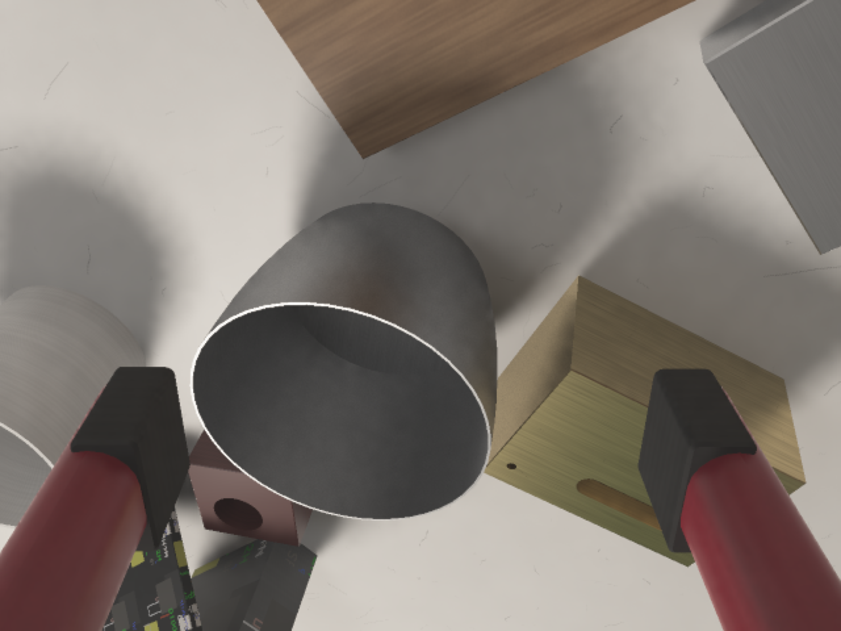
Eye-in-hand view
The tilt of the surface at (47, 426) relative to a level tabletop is 87°.
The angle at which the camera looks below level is 49°.
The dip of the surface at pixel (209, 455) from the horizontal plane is 90°.
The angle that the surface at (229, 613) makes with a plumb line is 0°.
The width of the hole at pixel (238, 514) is 3.0 cm.
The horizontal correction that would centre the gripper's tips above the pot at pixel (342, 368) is 15.3 cm.
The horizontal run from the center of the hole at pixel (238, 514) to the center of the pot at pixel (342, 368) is 16.8 cm.
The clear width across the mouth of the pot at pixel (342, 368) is 12.0 cm.
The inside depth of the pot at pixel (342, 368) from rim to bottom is 8.2 cm.
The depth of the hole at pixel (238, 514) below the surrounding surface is 1.4 cm.
